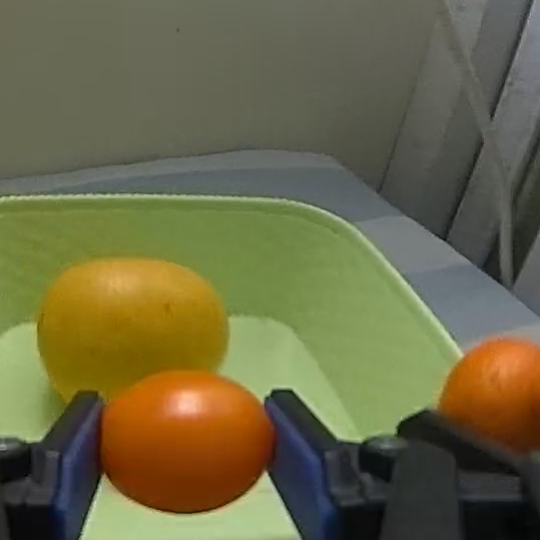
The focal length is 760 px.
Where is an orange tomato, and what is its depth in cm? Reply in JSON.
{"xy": [186, 441], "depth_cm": 13.4}
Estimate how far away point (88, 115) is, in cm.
44.2
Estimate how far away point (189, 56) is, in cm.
45.3
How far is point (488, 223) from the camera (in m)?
0.56
